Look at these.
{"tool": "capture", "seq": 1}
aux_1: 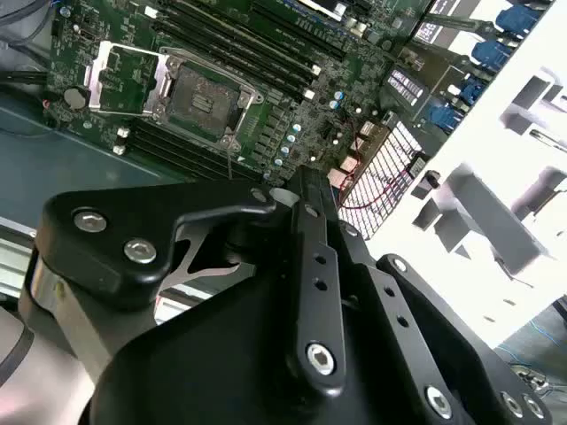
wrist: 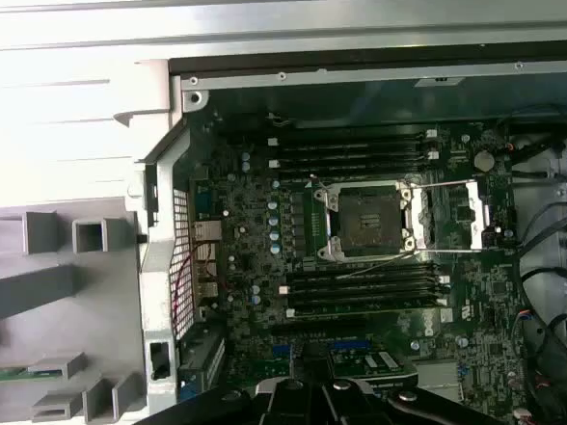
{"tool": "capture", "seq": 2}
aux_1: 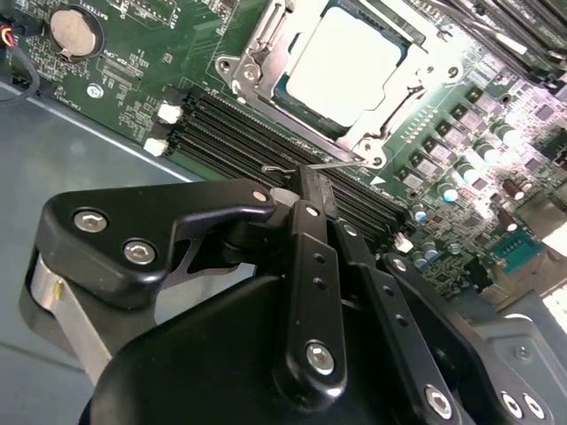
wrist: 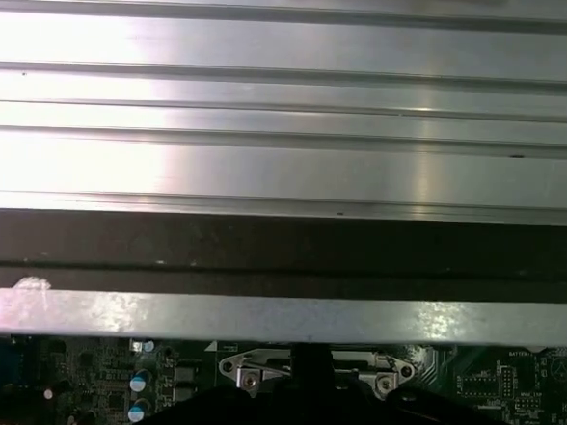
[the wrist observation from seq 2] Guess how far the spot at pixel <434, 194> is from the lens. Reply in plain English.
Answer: 23.8 cm from the camera.
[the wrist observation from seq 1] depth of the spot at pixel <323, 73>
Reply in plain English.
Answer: The camera is 21.5 cm from the spot at pixel <323, 73>.
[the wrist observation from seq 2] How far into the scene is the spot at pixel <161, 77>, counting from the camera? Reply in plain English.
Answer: Approximately 23.8 cm.
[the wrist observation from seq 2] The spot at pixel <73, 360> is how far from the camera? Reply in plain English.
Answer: About 20.1 cm from the camera.
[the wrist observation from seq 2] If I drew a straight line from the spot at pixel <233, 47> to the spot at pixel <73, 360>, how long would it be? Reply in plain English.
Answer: roughly 20.0 cm
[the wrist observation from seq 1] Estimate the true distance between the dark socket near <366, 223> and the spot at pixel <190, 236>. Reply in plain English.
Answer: They're about 16.1 cm apart.
